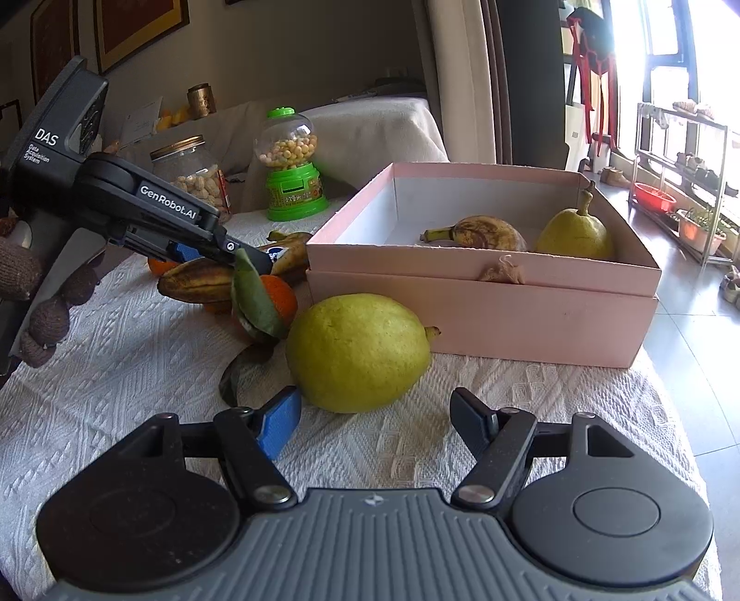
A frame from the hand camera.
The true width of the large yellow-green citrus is 7cm.
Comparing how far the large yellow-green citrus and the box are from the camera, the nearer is the large yellow-green citrus.
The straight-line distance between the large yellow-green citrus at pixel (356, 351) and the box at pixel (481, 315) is 8cm.
